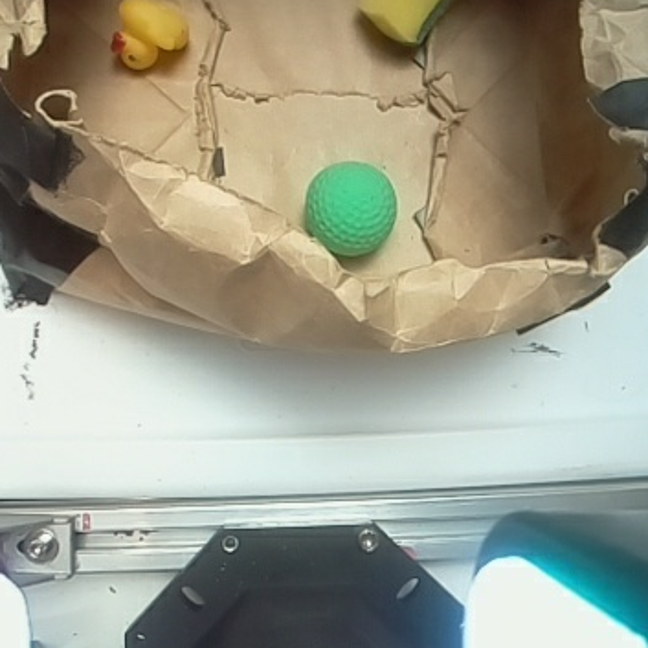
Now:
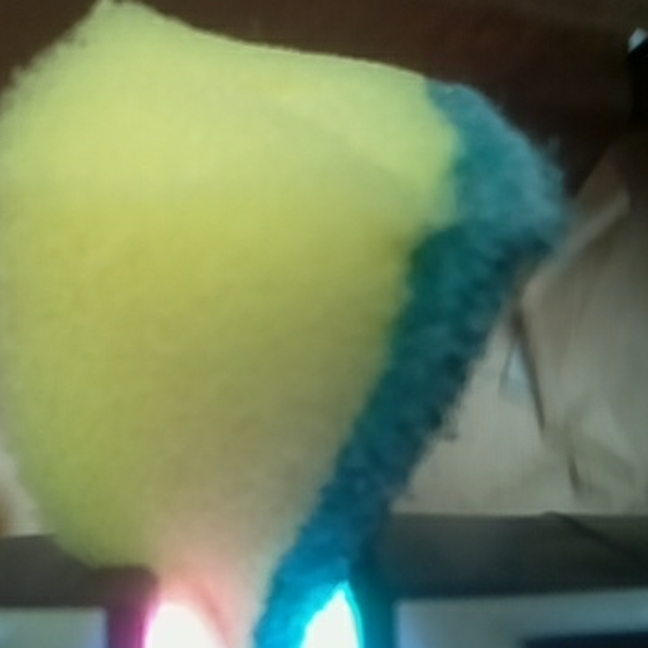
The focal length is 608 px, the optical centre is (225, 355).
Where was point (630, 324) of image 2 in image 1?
[471, 50]
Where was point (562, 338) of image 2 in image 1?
[439, 47]
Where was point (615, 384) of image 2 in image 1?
[456, 73]
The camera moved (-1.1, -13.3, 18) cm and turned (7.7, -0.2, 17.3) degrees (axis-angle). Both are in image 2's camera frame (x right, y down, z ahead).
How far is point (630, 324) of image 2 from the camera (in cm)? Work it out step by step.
Same point in image 1: (471, 50)
Lens distortion: too large to triangulate
Depth ≈ 13.0 cm
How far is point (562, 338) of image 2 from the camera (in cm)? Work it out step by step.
Same point in image 1: (439, 47)
Lens distortion: too large to triangulate
Depth ≈ 13.1 cm
